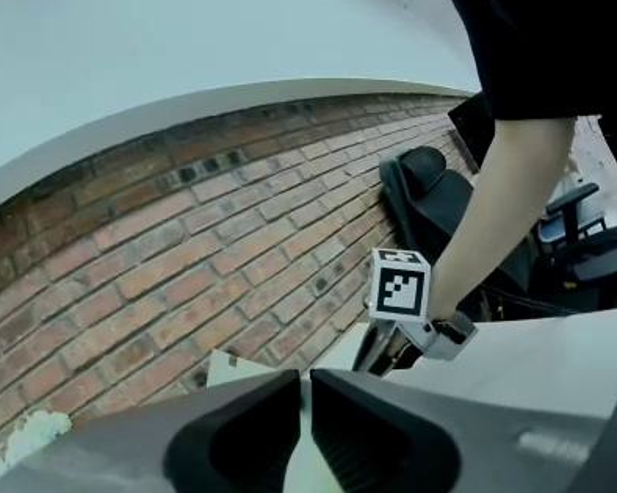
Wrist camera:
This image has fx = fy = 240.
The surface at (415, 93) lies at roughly 1.305 metres from the camera.
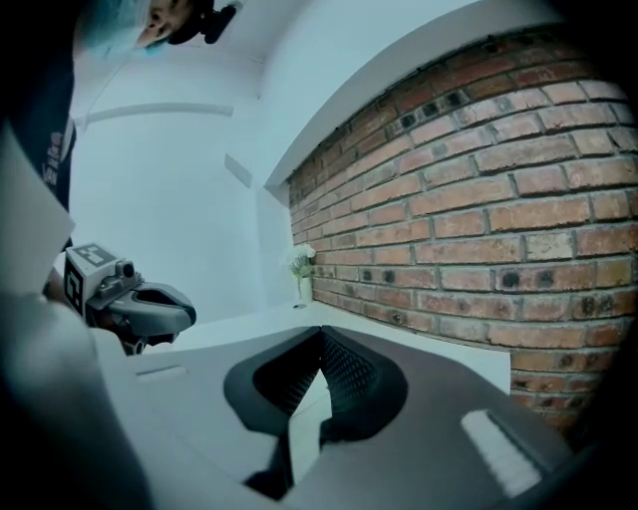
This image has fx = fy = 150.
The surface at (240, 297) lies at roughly 0.742 metres from the camera.
